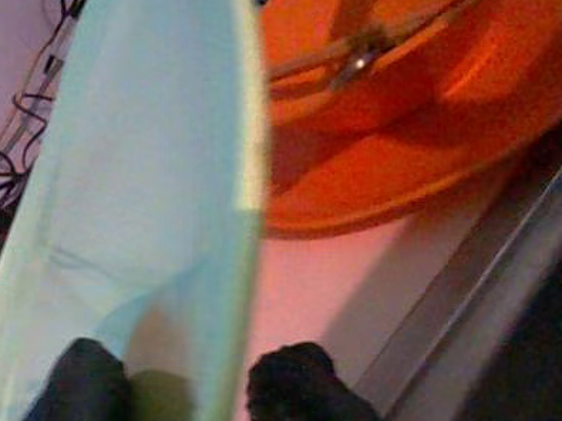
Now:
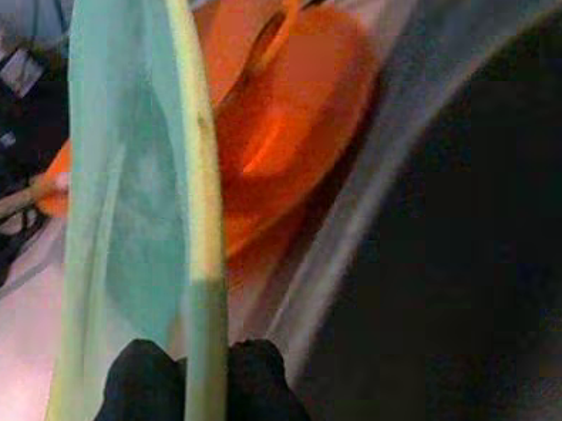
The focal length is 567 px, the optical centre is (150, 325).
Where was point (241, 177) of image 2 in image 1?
[439, 102]
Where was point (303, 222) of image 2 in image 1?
[525, 162]
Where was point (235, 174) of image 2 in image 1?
[430, 99]
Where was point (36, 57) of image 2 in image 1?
out of view
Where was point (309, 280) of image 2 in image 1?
[533, 232]
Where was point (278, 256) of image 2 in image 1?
[487, 199]
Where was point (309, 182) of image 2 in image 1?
[548, 114]
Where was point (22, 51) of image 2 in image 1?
out of view
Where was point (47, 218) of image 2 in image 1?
hidden
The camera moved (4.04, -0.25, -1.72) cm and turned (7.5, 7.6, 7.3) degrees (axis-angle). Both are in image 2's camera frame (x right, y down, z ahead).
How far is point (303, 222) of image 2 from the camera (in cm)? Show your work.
In image 1: (525, 162)
Lens distortion: small
Corrected for the turn = (525, 162) rotated by (-7.5, -7.6, -7.3) degrees = (399, 211)
Parallax in x = 399 - 303 = 96 px
Pixels from centre = 399 - 150 = 249 px
Depth = (focal length × move right - pixels from centre × move ahead) / parallax = (567 × 4.04 - 249 × (-1.72)) / 96 = (2290.68 - (-428.28)) / 96 = 2718.96 / 96 = 28.3 cm
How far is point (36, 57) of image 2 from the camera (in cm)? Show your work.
In image 1: out of view, so can't triangulate
Depth by eye ≈ 62.3 cm
